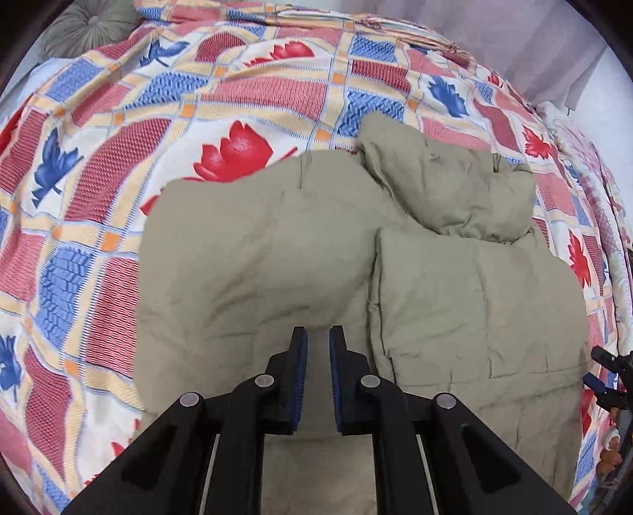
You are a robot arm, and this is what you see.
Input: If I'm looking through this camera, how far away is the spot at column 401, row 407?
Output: 7 centimeters
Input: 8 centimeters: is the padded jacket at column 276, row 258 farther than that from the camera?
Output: yep
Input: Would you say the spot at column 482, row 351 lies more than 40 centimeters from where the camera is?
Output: nope
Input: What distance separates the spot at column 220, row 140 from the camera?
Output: 21 centimeters
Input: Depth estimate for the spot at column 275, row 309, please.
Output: 15 centimeters
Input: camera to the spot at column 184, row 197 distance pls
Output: 15 centimeters
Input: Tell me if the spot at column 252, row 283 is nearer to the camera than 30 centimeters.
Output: yep
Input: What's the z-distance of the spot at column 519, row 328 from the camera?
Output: 16 centimeters
